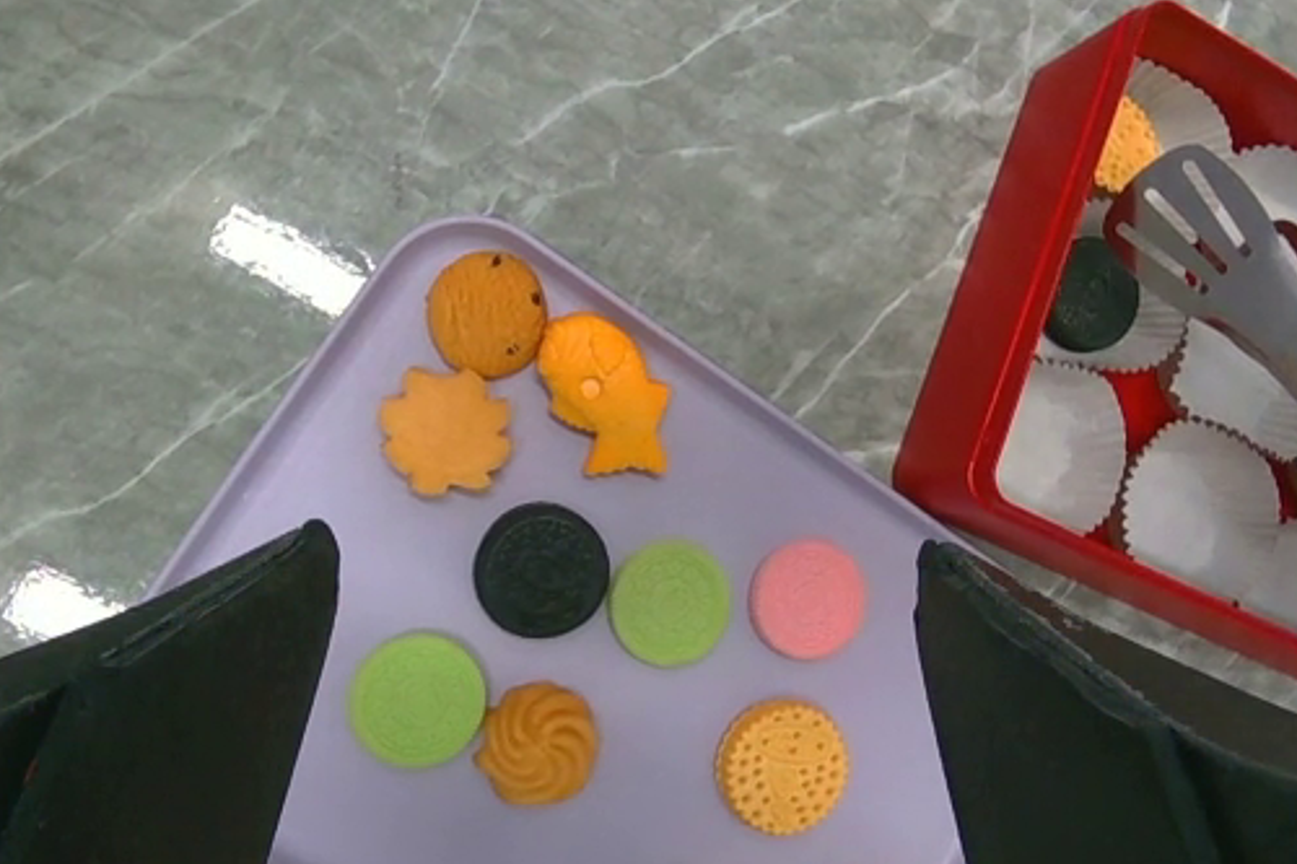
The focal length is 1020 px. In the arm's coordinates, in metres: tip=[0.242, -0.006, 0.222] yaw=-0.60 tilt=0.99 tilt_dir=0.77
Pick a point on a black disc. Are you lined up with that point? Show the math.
Black disc: at (540, 569)
Where the gripper would land if lowered vertically: (471, 532)
Gap right in the image ≈ 0.022 m
Gap up in the image ≈ -0.011 m
Image right, in the arm's axes = (cos(yaw), sin(yaw)) = (cos(-0.60), sin(-0.60)) = (0.825, -0.565)
Image up, in the arm's axes = (-sin(yaw), cos(yaw)) = (0.565, 0.825)
Move = gap right × image right + gap up × image up = 0.022 × (0.825, -0.565) + (-0.011) × (0.565, 0.825) = (0.012, -0.022) m
Goal = tip + move = (0.242, -0.006) + (0.012, -0.022) = (0.254, -0.028) m
Length of the move = √(0.012² + (-0.022)²) = 0.025 m
Lined up (within 0.02 m)? 0.025 ≥ 0.02, so no
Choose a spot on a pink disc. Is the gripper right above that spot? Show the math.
Pink disc: at (808, 598)
Where the gripper would land if lowered vertically: (471, 532)
Gap right in the image ≈ 0.123 m
Gap up in the image ≈ -0.022 m
Image right, in the arm's axes = (cos(yaw), sin(yaw)) = (cos(-0.60), sin(-0.60)) = (0.825, -0.565)
Image up, in the arm's axes = (-sin(yaw), cos(yaw)) = (0.565, 0.825)
Move = gap right × image right + gap up × image up = 0.123 × (0.825, -0.565) + (-0.022) × (0.565, 0.825) = (0.089, -0.088) m
Goal = tip + move = (0.242, -0.006) + (0.089, -0.088) = (0.331, -0.094) m
Length of the move = √(0.089² + (-0.088)²) = 0.125 m
Lined up (within 0.02 m)? 0.125 ≥ 0.02, so no
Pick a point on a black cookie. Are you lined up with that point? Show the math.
Black cookie: at (1093, 294)
Where the gripper would land if lowered vertically: (471, 532)
Gap right in the image ≈ 0.240 m
Gap up in the image ≈ 0.097 m
Image right, in the arm's axes = (cos(yaw), sin(yaw)) = (cos(-0.60), sin(-0.60)) = (0.825, -0.565)
Image up, in the arm's axes = (-sin(yaw), cos(yaw)) = (0.565, 0.825)
Move = gap right × image right + gap up × image up = 0.240 × (0.825, -0.565) + 0.097 × (0.565, 0.825) = (0.253, -0.056) m
Goal = tip + move = (0.242, -0.006) + (0.253, -0.056) = (0.495, -0.062) m
Length of the move = √(0.253² + (-0.056)²) = 0.259 m
Lined up (within 0.02 m)? 0.259 ≥ 0.02, so no
